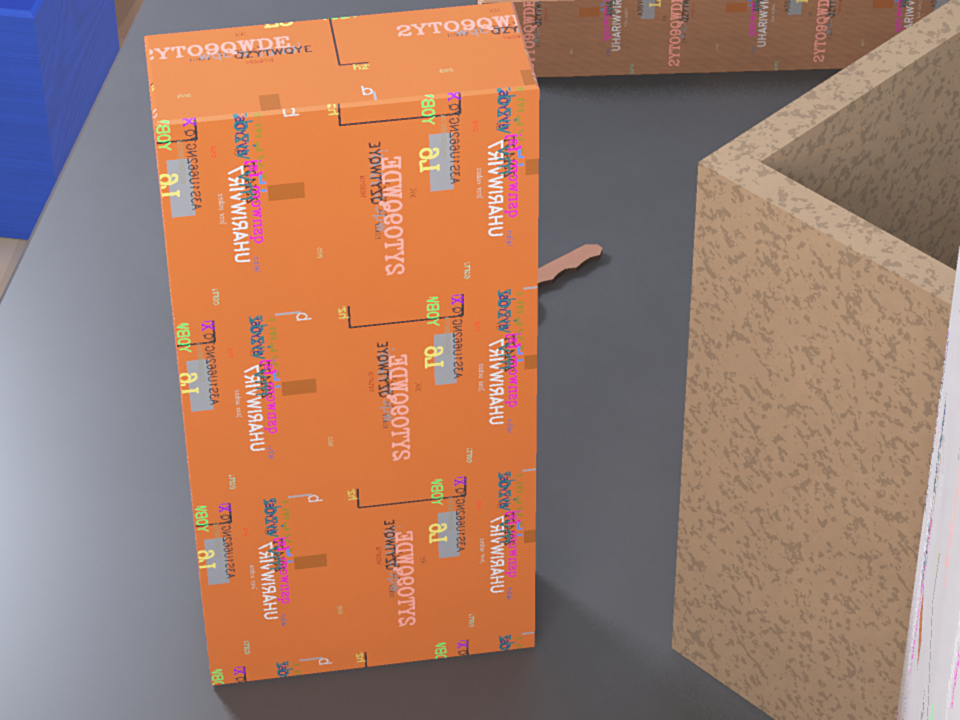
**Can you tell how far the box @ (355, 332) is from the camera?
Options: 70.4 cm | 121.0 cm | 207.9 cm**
70.4 cm

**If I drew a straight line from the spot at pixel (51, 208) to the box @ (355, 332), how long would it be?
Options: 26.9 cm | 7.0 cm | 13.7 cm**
26.9 cm

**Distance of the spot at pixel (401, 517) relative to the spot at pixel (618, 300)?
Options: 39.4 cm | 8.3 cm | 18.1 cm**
18.1 cm

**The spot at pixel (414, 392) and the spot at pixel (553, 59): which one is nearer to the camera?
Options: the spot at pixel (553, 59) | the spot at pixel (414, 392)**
the spot at pixel (414, 392)

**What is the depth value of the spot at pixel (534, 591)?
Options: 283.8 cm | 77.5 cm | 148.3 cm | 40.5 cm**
77.5 cm

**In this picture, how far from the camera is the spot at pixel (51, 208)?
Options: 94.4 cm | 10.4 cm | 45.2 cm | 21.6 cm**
94.4 cm

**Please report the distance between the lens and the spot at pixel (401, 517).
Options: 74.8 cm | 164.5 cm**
74.8 cm

